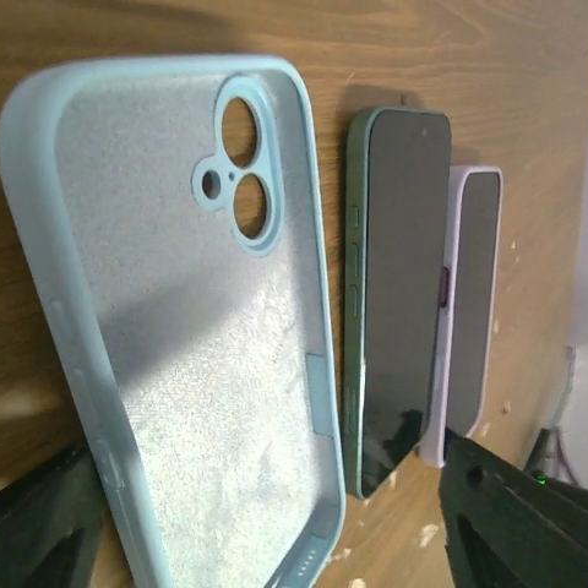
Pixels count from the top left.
Prompt: What lateral and vertical jog brings the TCP onto the line toward the case located at (189, 325)? Roughly is fine.
Response: Left 2 cm, then up 2 cm

Prompt: how far is the case located at (189, 325) in front of gripper along the direction its pointing
Roughly is fine.
Response: 2 cm

